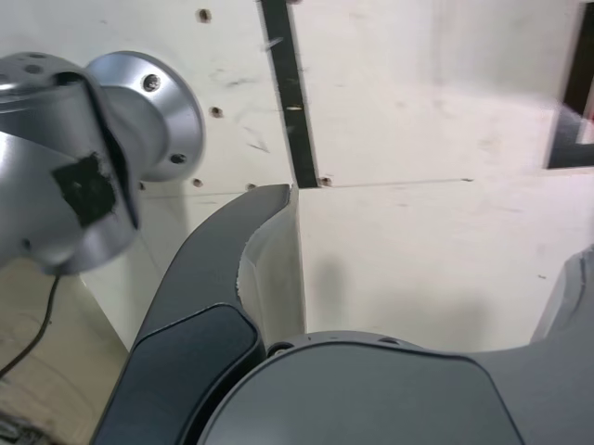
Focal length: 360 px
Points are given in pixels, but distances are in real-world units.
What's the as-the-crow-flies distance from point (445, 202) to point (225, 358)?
27.2 cm
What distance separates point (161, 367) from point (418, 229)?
28.4 cm
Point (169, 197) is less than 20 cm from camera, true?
no
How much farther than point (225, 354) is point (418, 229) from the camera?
25.1 cm
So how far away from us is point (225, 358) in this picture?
6.5 cm
